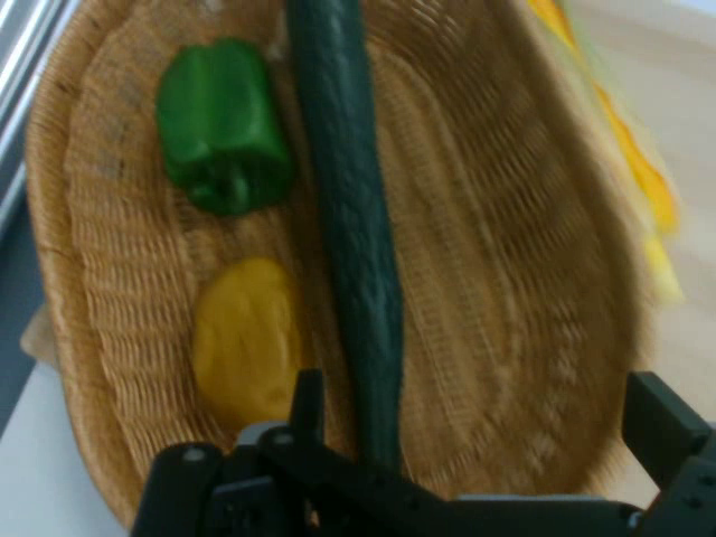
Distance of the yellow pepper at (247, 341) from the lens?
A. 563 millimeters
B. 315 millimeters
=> B
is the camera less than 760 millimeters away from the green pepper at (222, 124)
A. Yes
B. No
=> A
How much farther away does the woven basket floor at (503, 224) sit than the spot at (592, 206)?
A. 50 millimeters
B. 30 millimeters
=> A
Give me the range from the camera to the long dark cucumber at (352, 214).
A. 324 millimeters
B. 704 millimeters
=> A
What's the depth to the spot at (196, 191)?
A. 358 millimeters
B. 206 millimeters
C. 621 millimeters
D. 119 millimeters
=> A
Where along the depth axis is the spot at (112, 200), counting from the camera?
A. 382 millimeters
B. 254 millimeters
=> A
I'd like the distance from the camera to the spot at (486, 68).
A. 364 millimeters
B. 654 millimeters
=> A
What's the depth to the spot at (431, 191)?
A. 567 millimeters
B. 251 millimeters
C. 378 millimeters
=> C
